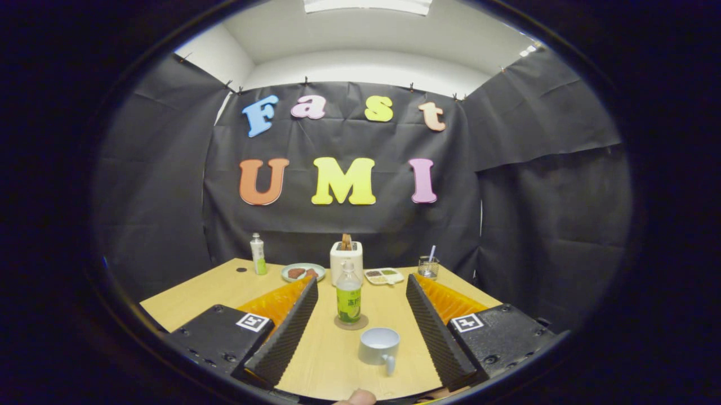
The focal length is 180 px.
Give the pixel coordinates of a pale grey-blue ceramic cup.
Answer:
(379,346)

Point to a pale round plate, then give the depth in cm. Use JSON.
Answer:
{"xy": [302, 273], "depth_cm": 69.6}

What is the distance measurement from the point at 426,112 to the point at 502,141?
22.70 inches

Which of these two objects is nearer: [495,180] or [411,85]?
[495,180]

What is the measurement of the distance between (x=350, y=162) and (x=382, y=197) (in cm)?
28.0

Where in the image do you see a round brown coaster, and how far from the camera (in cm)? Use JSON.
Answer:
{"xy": [361, 323], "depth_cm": 38.0}

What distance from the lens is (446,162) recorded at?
3.386ft

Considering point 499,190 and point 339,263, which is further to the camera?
point 499,190

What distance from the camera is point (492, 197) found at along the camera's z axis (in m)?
0.920

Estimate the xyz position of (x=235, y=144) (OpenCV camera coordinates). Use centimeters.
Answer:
(-81.0, -43.8, 84.9)

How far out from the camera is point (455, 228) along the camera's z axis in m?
1.005

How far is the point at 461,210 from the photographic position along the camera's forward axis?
1017mm

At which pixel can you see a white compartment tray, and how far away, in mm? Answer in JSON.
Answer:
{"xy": [383, 276], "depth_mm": 703}

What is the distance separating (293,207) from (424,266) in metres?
0.709

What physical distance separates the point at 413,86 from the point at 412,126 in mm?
476

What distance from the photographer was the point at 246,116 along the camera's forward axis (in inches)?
34.61

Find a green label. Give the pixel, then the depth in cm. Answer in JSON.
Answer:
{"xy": [349, 297], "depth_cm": 37.3}

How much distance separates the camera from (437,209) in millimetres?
1005

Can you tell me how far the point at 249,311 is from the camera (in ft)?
0.237

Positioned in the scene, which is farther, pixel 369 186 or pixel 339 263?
pixel 369 186

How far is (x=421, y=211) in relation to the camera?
3.243 ft

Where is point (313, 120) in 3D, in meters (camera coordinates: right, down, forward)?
(-0.319, -0.598, 0.960)

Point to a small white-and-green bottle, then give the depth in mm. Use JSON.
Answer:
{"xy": [258, 255], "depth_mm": 627}
